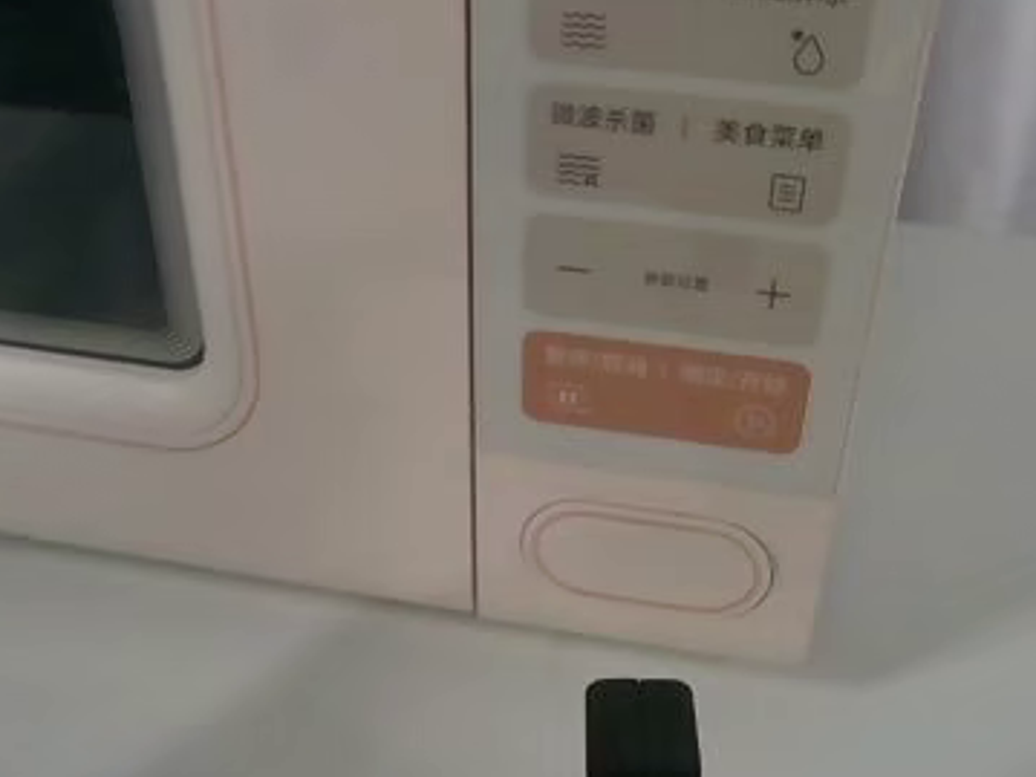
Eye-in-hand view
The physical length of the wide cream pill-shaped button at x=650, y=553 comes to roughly 0.057 metres.
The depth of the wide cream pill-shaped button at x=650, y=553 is 0.257 metres.
